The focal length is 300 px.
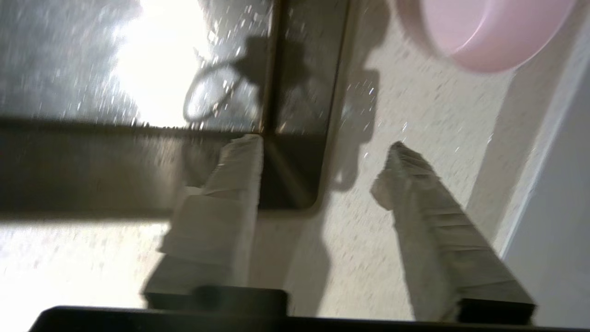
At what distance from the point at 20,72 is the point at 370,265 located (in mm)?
453

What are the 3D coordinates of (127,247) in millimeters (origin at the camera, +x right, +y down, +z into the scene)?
(-134, 64, 234)

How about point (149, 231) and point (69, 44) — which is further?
point (69, 44)

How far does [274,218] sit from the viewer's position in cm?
26.3

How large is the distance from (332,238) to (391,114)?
12.5 cm

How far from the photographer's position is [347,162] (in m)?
0.26

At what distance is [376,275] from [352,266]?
3.0cm

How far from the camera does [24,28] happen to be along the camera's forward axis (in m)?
0.33

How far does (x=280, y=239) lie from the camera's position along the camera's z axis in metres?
0.27

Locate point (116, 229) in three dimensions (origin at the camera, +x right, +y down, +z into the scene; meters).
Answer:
(-0.139, 0.048, 0.229)

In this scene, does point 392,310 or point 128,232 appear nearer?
point 128,232

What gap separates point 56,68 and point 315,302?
401 mm

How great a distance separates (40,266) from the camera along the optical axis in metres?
0.22

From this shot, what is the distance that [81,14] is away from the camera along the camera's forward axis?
341mm

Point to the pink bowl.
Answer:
(488, 32)

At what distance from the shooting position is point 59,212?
8.73 inches

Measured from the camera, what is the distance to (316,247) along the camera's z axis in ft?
0.92
